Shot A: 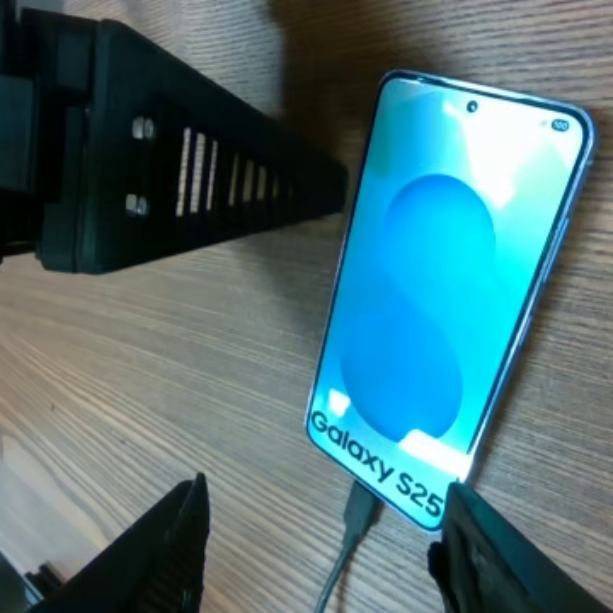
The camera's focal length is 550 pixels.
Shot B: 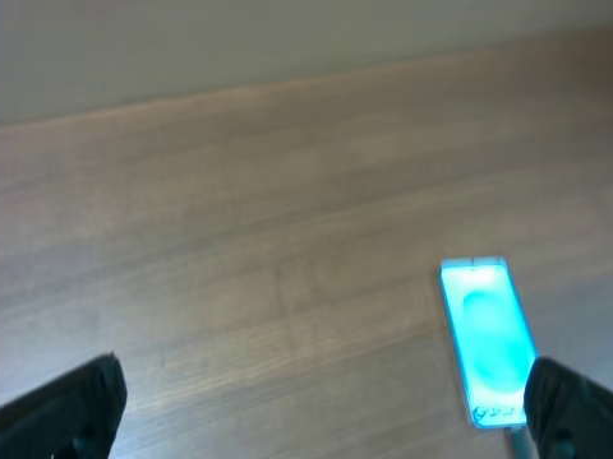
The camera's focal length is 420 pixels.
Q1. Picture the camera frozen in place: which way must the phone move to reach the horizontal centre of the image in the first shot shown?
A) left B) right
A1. A

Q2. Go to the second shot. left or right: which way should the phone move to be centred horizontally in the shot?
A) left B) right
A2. A

